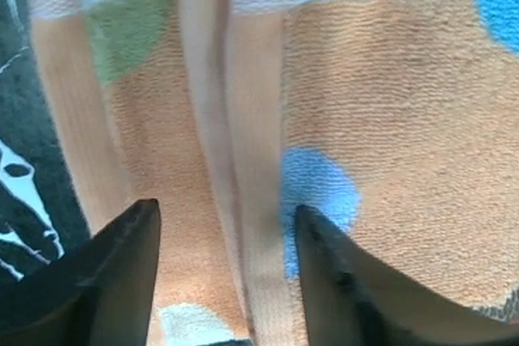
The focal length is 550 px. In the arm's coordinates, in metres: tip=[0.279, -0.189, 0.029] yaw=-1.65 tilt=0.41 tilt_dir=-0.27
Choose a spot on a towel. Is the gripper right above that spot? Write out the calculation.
Towel: at (455, 82)
Where the gripper would land: (225, 208)
Offset right in the picture ≈ 0.057 m
Offset up in the picture ≈ 0.040 m
Picture right, in the arm's axes = (cos(yaw), sin(yaw)) = (cos(-1.65), sin(-1.65)) = (-0.079, -0.997)
Picture up, in the arm's axes = (-sin(yaw), cos(yaw)) = (0.997, -0.079)
Move = offset right * picture right + offset up * picture up = 0.057 * (-0.079, -0.997) + 0.040 * (0.997, -0.079) = (0.035, -0.060) m
New position = tip + move = (0.279, -0.189) + (0.035, -0.060) = (0.314, -0.249) m
Distance to move = sqrt(0.035^2 + (-0.060)^2) = 0.069 m
Lined up (within 0.02 m)? 0.069 >= 0.02, so no
